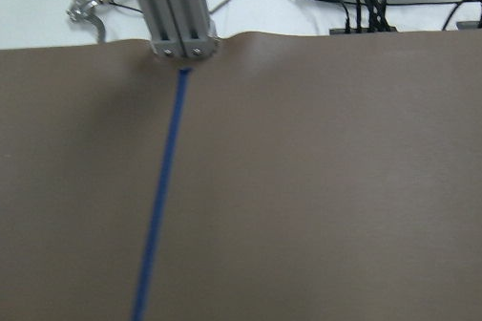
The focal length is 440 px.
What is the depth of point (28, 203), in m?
0.426
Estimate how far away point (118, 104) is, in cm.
47.2
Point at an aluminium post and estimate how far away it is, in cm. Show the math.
Position in the image: (175, 15)
Edges: (146, 24), (207, 7)
Size in the image = √((207 - 146)² + (24 - 7)²) = 63 px
Actual size ≈ 6.6 cm
Depth = focal length · actual size / size in the image = 440 · 6.6 / 63 = 46.1 cm
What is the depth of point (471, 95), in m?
0.443
